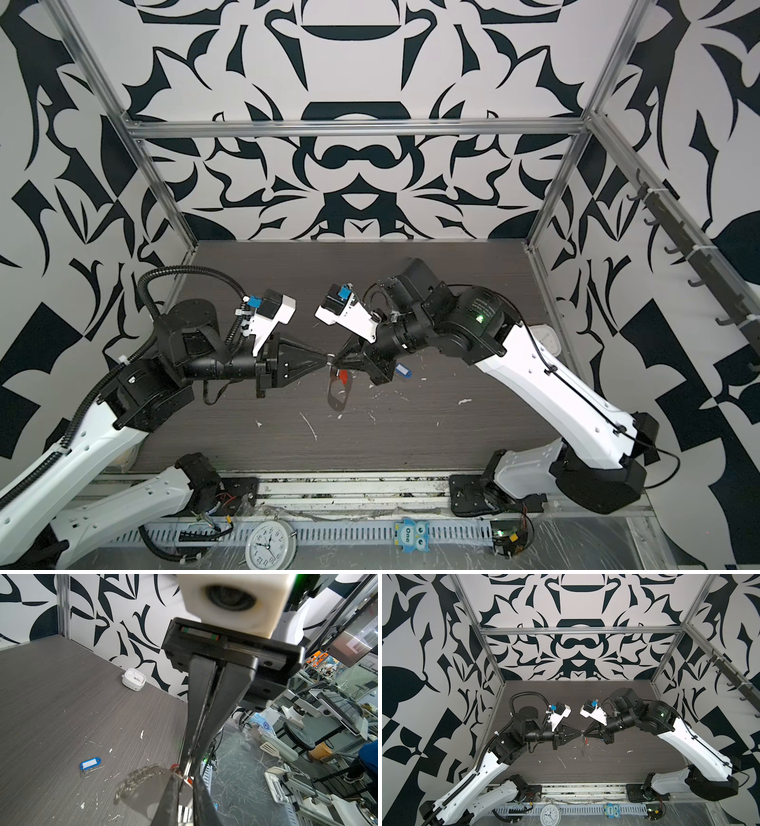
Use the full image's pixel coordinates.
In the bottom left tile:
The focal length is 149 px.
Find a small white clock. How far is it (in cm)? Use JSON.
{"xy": [134, 679], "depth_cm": 66.6}
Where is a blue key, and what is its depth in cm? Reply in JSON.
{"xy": [89, 763], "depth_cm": 39.4}
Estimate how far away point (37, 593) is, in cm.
58.0
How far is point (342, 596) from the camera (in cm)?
51.2
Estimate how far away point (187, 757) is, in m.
0.104
